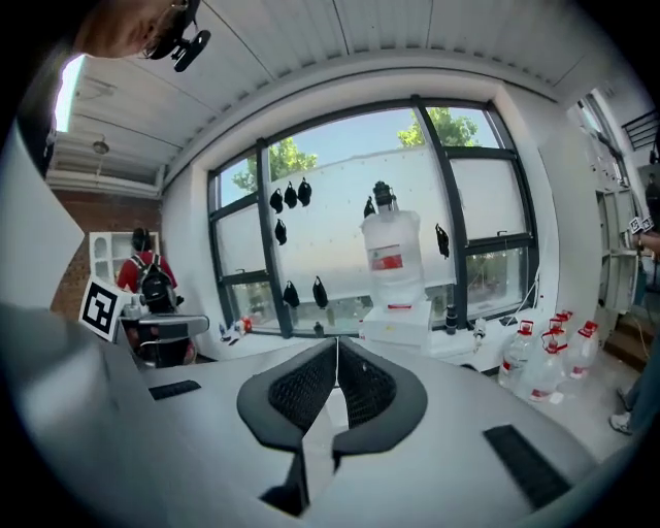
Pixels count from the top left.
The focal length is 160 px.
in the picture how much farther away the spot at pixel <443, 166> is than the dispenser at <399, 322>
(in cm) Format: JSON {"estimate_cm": 39.9}
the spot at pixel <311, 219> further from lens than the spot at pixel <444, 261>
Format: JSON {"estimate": true}
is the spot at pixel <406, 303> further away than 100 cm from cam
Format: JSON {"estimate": false}
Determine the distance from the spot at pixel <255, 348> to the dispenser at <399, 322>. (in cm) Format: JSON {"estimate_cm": 143.5}
